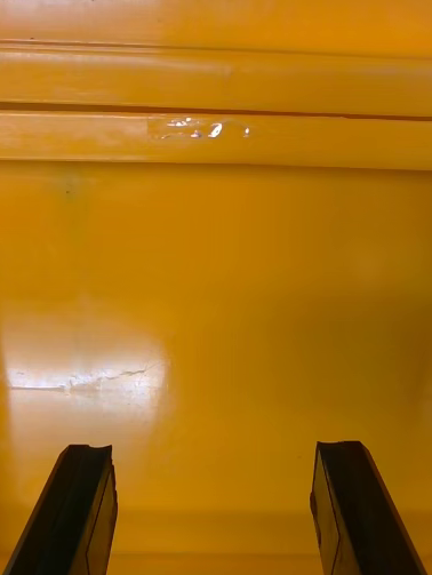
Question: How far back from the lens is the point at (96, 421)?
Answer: ~265 mm

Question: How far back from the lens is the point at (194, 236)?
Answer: ~215 mm

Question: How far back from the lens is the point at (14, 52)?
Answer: ~126 mm

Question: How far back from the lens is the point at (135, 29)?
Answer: ~176 mm

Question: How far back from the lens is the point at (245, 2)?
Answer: ~172 mm

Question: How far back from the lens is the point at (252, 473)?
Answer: ~281 mm

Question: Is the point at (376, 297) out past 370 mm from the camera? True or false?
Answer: false

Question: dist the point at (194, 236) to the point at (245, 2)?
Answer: ~103 mm

